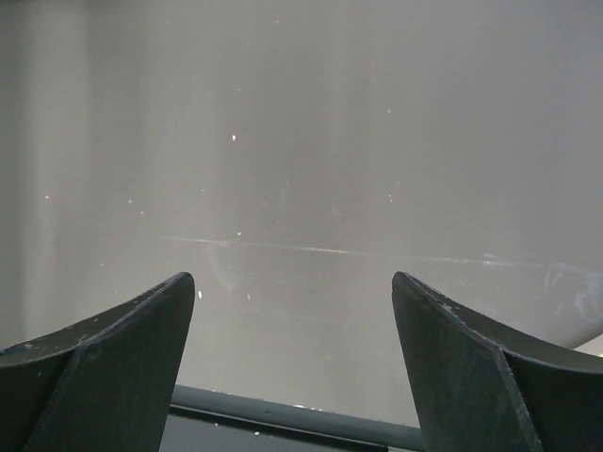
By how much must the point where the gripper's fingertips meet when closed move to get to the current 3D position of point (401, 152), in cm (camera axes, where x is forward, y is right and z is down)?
(21.7, 10.3, -9.7)

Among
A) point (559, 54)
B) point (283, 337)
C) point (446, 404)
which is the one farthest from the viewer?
point (283, 337)

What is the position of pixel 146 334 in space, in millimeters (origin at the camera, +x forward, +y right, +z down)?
(100, -42, 29)

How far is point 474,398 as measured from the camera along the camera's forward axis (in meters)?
0.081

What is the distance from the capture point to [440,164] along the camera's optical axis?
0.358 metres

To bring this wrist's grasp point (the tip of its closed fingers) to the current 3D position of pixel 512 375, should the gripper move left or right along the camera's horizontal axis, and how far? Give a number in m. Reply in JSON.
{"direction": "right", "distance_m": 0.042}

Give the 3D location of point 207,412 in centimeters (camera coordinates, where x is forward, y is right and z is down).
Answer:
(44.9, -11.5, 22.5)

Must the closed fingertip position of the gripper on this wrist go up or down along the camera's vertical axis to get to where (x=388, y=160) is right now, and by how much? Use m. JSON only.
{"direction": "up", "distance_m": 0.089}

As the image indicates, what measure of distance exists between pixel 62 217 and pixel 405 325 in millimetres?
496

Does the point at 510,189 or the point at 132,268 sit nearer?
the point at 510,189

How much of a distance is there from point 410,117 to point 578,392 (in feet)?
1.130

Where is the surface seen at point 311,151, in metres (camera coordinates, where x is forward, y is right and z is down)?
(0.389, 0.011, -0.082)

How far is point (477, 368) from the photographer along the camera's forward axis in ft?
0.262

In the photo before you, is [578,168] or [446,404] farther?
[578,168]

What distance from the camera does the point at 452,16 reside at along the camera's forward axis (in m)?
0.345

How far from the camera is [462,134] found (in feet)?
1.151

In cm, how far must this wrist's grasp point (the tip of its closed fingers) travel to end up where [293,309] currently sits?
26.9

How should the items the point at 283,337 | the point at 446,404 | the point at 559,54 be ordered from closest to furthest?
the point at 446,404, the point at 559,54, the point at 283,337

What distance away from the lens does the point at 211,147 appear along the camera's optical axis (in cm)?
41.8

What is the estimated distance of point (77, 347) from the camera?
2.92 inches

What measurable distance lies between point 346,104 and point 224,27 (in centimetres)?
16.3

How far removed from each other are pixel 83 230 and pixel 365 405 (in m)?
0.405

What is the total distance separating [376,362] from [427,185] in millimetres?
191

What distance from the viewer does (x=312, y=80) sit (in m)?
0.383

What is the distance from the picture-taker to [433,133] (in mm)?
357

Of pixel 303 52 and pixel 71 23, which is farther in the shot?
pixel 71 23

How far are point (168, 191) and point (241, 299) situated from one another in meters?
0.155
